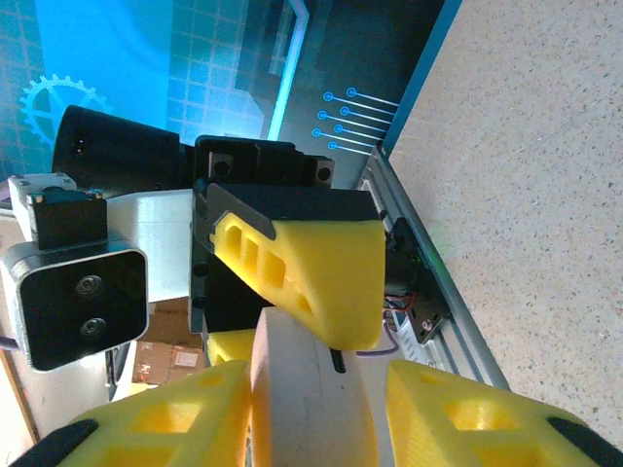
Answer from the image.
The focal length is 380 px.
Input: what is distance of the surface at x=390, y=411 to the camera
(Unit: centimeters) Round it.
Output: 9
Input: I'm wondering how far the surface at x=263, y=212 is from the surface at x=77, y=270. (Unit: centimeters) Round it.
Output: 7
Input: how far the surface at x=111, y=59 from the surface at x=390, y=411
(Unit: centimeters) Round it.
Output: 71
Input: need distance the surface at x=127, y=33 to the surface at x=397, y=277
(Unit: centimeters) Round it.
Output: 56
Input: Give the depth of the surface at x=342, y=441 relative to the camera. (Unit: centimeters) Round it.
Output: 8
